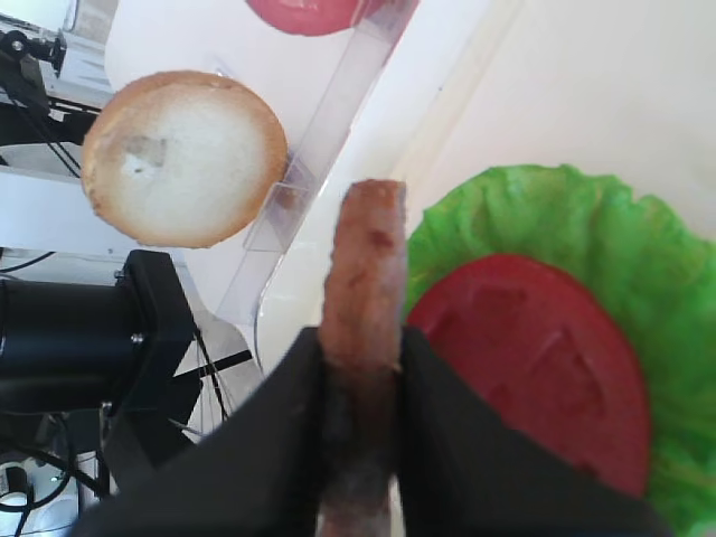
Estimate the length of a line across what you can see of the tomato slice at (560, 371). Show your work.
Physical span ≈ 7.1 cm
Endpoints: (459, 268), (649, 462)
Span in the image = √((649 − 459)² + (462 − 268)²) = 272 px
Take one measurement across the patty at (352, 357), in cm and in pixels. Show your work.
Physical span ≈ 1.5 cm
Endpoints: (323, 356), (400, 360)
Span in the image = √((400 − 323)² + (360 − 356)²) = 77 px
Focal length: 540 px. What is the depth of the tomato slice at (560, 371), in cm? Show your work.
Distance = focal length × physical span ÷ span in the image = 540 × 7.1 ÷ 272 = 14.1 cm
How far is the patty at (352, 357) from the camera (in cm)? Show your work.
Distance = focal length × physical span ÷ span in the image = 540 × 1.5 ÷ 77 = 10.5 cm
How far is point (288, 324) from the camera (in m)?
0.27
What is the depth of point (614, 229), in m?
0.14
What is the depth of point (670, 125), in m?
0.15
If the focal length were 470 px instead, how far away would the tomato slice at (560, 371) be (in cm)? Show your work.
Distance = focal length × physical span ÷ span in the image = 470 × 7.1 ÷ 272 = 12.3 cm
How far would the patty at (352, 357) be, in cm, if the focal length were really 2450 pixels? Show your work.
Distance = focal length × physical span ÷ span in the image = 2450 × 1.5 ÷ 77 = 47.7 cm
